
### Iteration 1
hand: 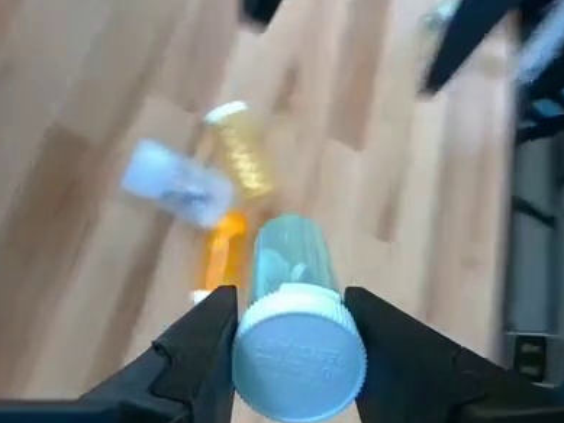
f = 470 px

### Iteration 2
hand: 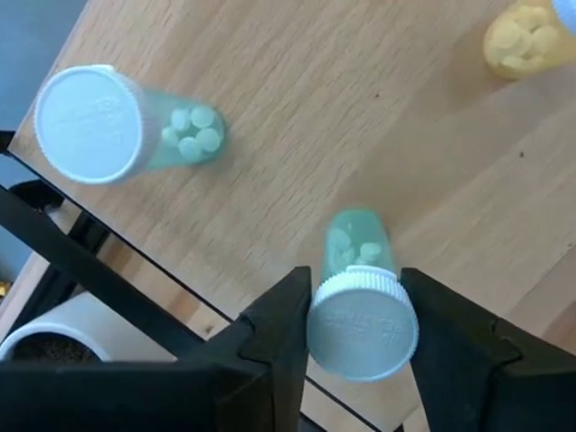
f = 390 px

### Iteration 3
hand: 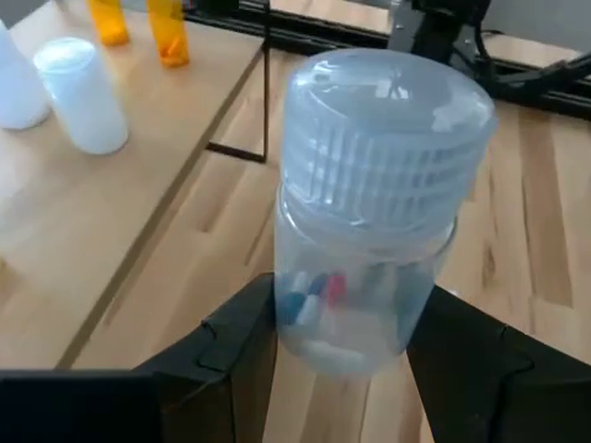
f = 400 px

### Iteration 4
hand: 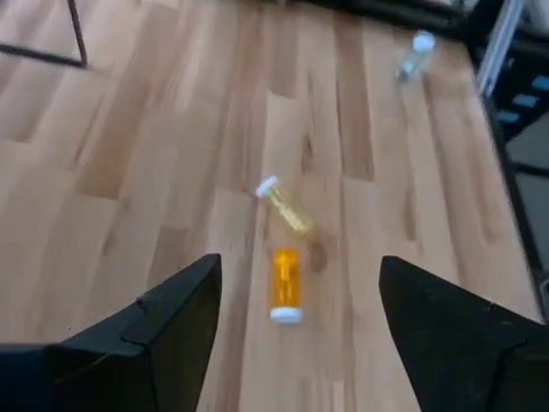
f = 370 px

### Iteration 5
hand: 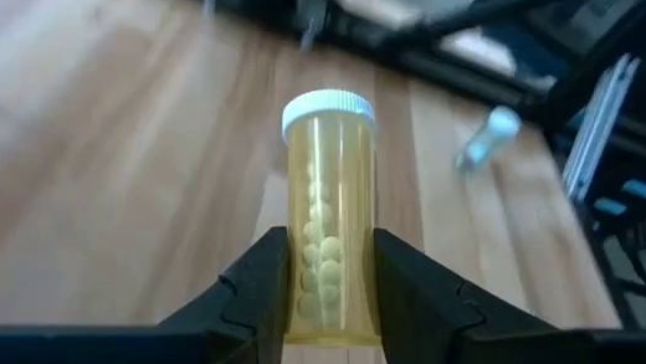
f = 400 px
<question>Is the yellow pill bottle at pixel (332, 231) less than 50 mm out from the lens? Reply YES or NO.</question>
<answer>NO</answer>
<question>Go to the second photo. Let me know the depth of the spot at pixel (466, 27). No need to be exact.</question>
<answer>126 mm</answer>
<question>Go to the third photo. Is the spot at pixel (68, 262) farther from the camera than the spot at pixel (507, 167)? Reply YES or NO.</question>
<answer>NO</answer>
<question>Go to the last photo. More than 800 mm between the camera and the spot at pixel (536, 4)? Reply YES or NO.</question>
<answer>NO</answer>
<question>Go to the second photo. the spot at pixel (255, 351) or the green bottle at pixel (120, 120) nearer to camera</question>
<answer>The spot at pixel (255, 351)</answer>
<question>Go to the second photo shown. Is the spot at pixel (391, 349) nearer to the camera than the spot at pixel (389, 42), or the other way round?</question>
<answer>The spot at pixel (391, 349)</answer>
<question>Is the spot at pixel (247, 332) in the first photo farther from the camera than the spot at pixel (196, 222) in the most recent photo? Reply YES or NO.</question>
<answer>NO</answer>
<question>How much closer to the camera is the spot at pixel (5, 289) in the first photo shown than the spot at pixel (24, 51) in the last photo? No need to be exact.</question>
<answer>51 mm</answer>
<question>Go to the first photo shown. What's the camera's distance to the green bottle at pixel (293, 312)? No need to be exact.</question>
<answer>85 mm</answer>
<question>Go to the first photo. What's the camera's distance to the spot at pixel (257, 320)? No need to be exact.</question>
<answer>86 mm</answer>
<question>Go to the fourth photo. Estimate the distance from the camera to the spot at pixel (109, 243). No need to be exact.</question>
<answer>325 mm</answer>
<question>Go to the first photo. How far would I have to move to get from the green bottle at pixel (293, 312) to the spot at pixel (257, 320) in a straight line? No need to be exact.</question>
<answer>7 mm</answer>
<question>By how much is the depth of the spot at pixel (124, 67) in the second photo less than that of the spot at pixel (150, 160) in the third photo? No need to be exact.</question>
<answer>104 mm</answer>
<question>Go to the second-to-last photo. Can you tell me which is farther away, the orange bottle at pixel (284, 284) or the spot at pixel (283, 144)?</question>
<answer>The spot at pixel (283, 144)</answer>
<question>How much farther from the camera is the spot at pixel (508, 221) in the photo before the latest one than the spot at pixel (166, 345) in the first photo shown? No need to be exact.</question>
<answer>374 mm</answer>
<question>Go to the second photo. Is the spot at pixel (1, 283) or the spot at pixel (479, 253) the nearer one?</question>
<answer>The spot at pixel (479, 253)</answer>
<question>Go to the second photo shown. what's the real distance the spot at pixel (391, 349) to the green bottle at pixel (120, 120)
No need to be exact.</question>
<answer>79 mm</answer>
